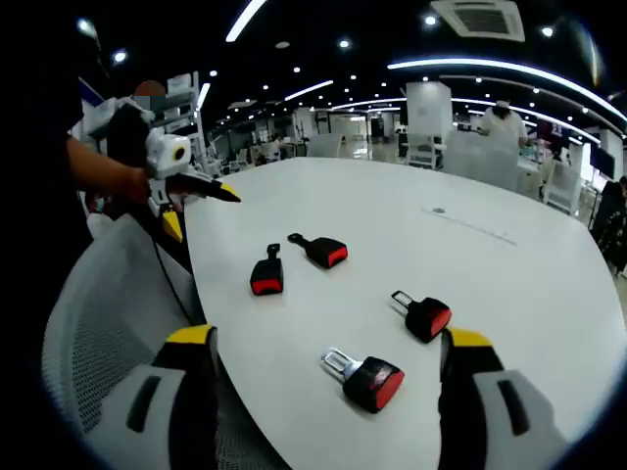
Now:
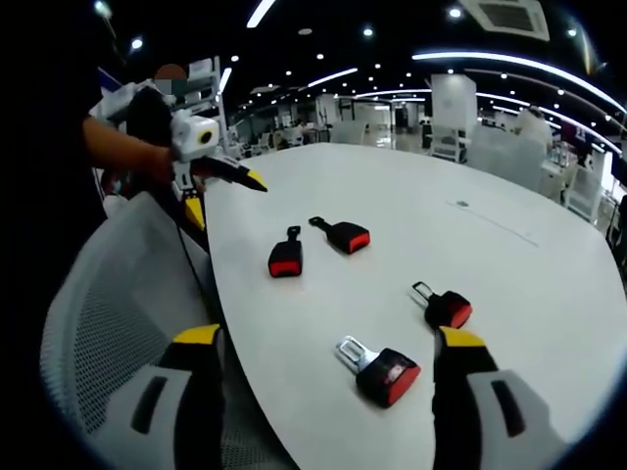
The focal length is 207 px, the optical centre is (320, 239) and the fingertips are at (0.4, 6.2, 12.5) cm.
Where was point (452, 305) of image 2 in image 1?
[431, 310]
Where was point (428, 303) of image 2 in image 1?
[408, 310]
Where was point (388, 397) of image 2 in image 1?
[376, 402]
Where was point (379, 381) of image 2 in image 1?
[365, 387]
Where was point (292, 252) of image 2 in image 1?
[273, 269]
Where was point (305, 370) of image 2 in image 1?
[293, 382]
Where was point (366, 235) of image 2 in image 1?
[344, 249]
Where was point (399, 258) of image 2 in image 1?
[377, 269]
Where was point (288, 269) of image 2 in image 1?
[270, 287]
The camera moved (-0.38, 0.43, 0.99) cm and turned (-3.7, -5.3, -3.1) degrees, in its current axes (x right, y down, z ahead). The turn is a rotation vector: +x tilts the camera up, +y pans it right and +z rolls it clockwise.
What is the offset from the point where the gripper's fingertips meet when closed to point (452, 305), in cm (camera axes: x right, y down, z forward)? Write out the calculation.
Same point in image 1: (431, 310)
Lens distortion: too large to triangulate
Depth by eye ≈ 19.3 cm
Right of the camera ≈ 15.1 cm
Down from the camera ≈ 7.5 cm
Offset = (right, down, depth) - fingertips = (15.1, 7.5, 19.3) - (0.4, 6.2, 12.5) = (14.7, 1.3, 6.8) cm
Between the fingers? no
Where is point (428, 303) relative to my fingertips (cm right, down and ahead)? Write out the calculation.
Same point in image 1: (408, 310)
Lens distortion: too large to triangulate
Depth by eye ≈ 21.9 cm
Right of the camera ≈ 13.2 cm
Down from the camera ≈ 7.8 cm
Offset = (right, down, depth) - fingertips = (13.2, 7.8, 21.9) - (0.4, 6.2, 12.5) = (12.8, 1.6, 9.4) cm
Between the fingers? no
